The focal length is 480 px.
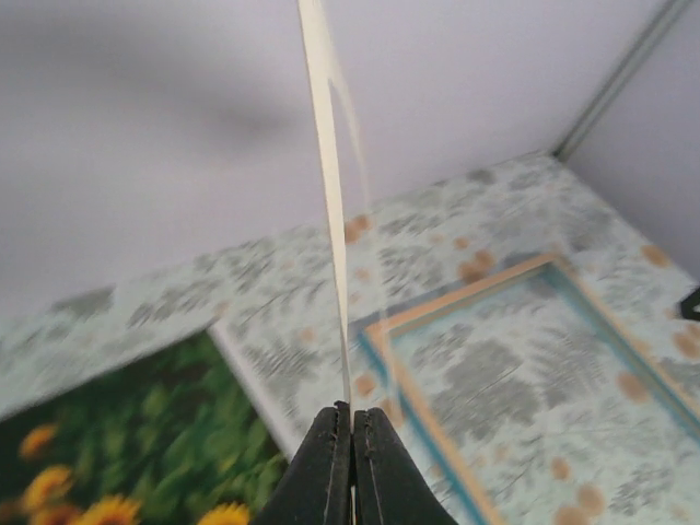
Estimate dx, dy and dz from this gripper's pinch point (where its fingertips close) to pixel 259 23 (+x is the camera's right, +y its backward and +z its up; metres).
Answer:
(-0.068, -0.257, 0.214)

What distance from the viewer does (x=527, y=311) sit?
623 mm

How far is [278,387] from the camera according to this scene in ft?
1.528

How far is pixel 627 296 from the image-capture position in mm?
696

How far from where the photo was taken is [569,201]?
812mm

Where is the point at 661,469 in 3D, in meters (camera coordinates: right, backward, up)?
(0.345, -0.527, -0.230)

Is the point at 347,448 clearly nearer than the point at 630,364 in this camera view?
Yes

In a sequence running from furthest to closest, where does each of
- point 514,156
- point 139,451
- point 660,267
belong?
point 514,156 > point 660,267 > point 139,451

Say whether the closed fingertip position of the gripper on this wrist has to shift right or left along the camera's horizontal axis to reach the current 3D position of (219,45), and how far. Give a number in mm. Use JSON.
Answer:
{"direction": "left", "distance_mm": 97}

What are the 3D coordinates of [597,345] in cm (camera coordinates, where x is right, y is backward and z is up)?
(32.2, -61.9, -10.8)

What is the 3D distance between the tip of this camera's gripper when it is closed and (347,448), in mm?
19

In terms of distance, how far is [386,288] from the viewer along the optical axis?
1.910 ft

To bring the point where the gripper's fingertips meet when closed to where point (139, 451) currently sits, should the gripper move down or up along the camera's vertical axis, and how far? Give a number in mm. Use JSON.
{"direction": "down", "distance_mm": 125}

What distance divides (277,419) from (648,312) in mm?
562

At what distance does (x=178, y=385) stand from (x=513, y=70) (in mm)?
550

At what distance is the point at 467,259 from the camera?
0.652 m

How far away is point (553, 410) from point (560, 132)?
56.0 cm

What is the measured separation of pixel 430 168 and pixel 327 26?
340 mm

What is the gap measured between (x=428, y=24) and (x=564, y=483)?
481mm

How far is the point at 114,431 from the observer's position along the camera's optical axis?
39.7 centimetres

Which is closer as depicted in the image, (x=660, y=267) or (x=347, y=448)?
(x=347, y=448)

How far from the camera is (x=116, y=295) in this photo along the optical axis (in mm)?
480

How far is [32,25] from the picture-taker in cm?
26.9

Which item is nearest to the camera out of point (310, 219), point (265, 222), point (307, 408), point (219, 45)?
point (219, 45)

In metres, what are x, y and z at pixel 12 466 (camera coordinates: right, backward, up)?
(-0.264, -0.362, -0.159)

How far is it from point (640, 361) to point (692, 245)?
30.9 cm
